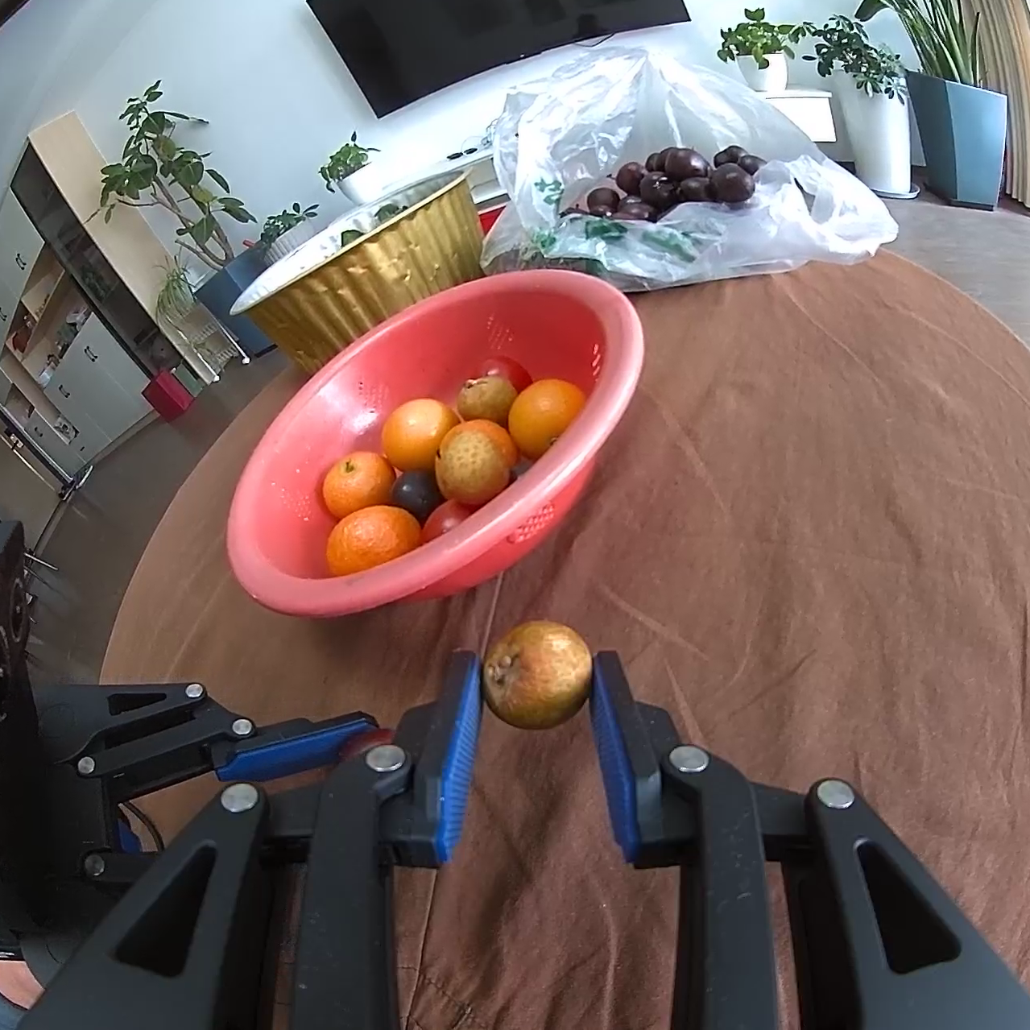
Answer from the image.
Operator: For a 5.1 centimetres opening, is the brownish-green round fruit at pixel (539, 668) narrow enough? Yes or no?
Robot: yes
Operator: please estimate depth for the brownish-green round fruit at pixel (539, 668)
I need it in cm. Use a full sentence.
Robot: The depth of the brownish-green round fruit at pixel (539, 668) is 10.9 centimetres.
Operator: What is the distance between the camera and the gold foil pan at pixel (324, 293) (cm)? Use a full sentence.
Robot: The gold foil pan at pixel (324, 293) lies at roughly 29.3 centimetres from the camera.
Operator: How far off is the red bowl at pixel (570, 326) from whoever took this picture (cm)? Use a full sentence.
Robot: The distance between the lens and the red bowl at pixel (570, 326) is 20.3 centimetres.
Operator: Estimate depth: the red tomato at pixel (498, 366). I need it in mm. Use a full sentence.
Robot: Along the camera's viewing axis, the red tomato at pixel (498, 366) is 228 millimetres out.
